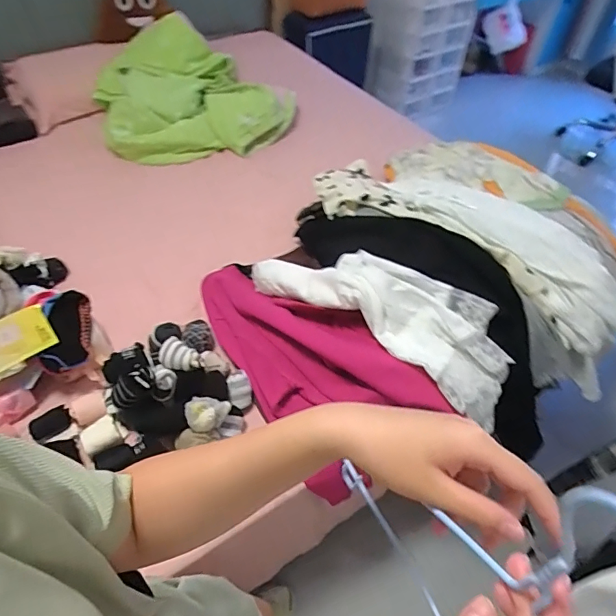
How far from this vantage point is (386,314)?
0.963 metres

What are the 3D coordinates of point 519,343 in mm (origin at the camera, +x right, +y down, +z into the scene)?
(486, 81, 1038)

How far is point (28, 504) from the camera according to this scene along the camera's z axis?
0.784ft

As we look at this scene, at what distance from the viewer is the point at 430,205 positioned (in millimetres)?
1176

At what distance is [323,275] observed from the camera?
1042mm

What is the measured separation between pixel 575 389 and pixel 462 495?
958 millimetres

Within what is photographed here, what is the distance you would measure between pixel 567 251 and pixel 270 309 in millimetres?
704

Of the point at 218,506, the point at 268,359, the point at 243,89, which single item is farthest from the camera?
the point at 243,89

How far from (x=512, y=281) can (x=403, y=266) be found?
247mm

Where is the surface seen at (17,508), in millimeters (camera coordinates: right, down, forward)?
(-150, 104, 234)

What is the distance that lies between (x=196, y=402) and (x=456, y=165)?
1017 millimetres

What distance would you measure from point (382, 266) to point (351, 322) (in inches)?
5.83

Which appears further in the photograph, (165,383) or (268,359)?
(268,359)

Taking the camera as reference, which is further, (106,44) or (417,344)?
(106,44)

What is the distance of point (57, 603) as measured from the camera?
0.755 feet

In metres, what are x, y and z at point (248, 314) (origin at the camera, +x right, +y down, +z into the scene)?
(-0.137, 0.014, 1.044)

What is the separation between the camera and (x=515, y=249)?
1080 millimetres

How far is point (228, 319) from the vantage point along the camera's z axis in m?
1.041

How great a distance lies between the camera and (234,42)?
2.274 meters

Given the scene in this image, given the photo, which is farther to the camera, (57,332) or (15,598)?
(57,332)

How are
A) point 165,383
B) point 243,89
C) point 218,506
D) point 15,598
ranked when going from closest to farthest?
point 15,598 < point 218,506 < point 165,383 < point 243,89

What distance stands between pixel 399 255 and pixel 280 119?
795 mm

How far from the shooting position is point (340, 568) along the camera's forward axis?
4.269 ft
